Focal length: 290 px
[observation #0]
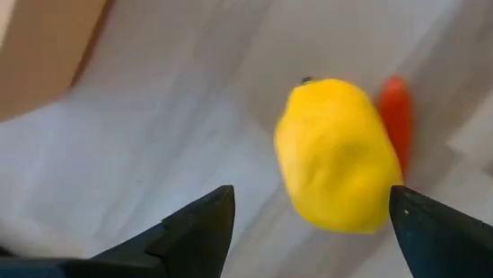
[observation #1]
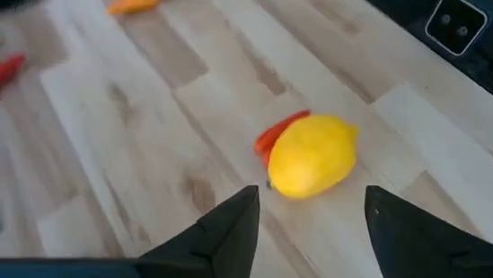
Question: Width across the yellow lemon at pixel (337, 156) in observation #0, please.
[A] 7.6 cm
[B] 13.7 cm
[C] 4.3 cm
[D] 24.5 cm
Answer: C

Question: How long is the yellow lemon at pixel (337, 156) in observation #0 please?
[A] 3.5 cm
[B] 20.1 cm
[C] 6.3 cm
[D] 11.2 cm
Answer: C

